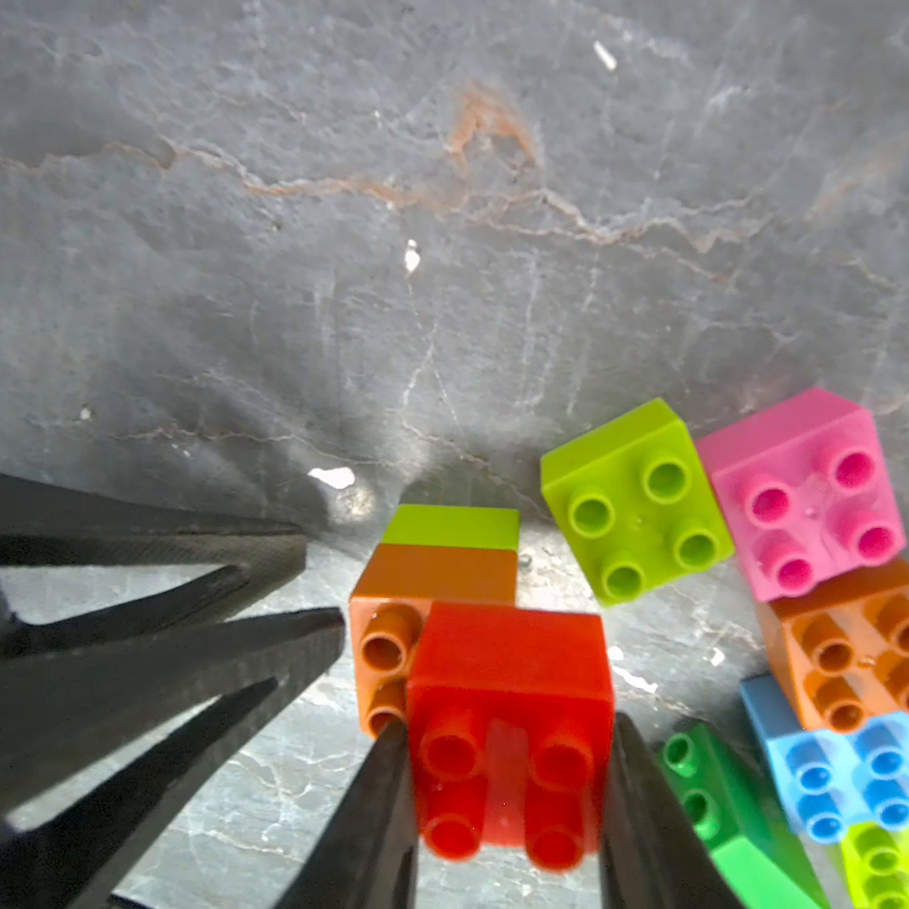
How far the fingers are from the lime brick at (423, 525), in cm? A rough figure will do. Digits only.
5
How far the fingers are from the longer blue brick at (908, 765), in cm? A rough figure will do. Digits only.
10
How far the fingers are from the orange brick at (853, 638), in cm? A rough figure will do. Digits only.
8
